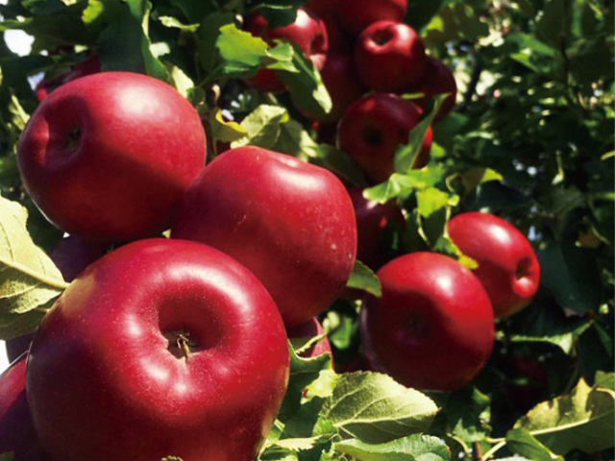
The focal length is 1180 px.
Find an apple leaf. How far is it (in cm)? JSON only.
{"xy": [378, 408], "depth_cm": 55.4}
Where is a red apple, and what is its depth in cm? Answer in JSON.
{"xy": [111, 155], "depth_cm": 51.3}
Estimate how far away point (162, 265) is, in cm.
46.6
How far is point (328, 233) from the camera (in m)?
0.54
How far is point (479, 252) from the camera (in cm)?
73.1
